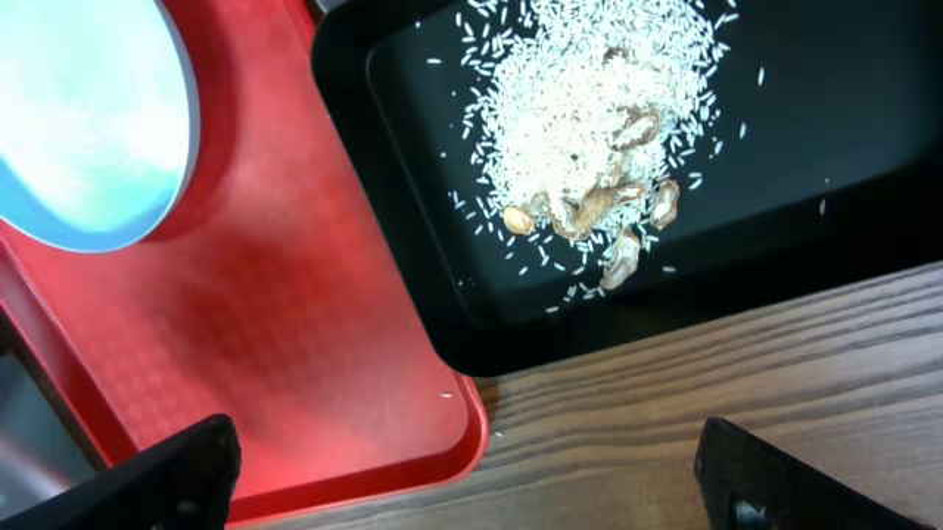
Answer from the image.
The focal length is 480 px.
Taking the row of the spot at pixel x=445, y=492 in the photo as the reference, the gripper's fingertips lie above it.
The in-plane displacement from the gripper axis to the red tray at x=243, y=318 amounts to 14.6 centimeters left and 8.9 centimeters down.
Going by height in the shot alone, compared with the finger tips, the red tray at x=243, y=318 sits higher.
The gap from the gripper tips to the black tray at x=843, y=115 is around 22.8 centimeters.
